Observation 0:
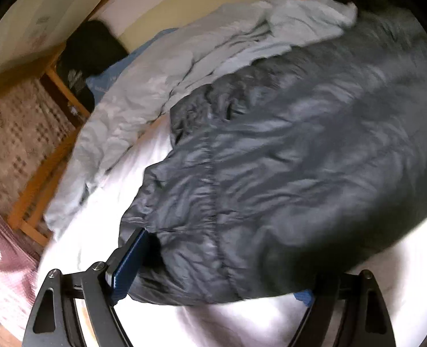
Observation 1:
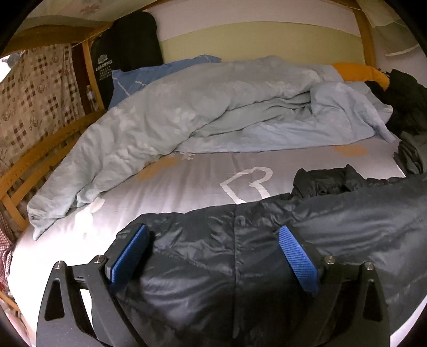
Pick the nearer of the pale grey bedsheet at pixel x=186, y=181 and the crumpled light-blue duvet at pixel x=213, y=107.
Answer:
The pale grey bedsheet.
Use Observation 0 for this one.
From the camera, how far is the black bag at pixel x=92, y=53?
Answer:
71 cm.
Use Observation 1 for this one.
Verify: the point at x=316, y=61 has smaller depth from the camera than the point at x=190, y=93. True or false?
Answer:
False.
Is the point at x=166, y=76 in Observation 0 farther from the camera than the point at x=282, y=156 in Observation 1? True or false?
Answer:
True.
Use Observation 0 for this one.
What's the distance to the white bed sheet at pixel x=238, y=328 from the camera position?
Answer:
7 cm.
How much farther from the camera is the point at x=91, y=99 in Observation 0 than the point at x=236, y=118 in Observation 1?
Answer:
41 cm.
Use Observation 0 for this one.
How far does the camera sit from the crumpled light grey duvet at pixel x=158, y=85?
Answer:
54 cm.
